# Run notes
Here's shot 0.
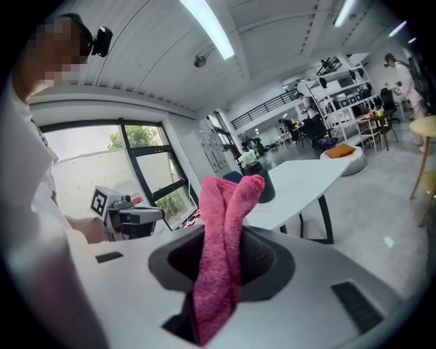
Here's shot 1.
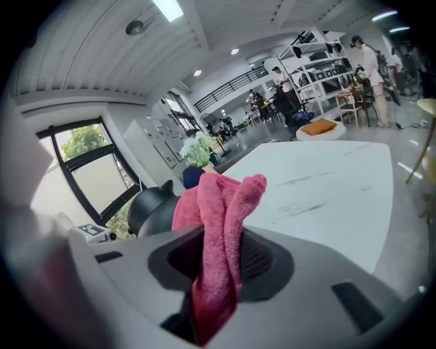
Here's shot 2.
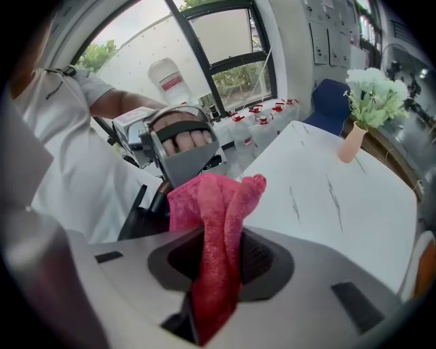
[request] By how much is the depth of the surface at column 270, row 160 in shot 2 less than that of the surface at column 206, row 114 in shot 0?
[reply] 2.57 m
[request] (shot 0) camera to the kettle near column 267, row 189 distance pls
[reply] 0.50 m
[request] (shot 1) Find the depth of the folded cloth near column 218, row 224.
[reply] 0.08 m
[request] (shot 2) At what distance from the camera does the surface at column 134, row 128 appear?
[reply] 0.12 m
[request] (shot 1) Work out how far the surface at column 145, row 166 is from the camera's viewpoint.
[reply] 1.39 m
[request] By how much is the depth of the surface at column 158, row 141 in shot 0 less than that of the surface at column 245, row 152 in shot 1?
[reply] 0.50 m
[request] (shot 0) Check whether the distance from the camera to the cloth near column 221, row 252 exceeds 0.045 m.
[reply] yes
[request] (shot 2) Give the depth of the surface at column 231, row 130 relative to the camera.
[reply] 1.28 m
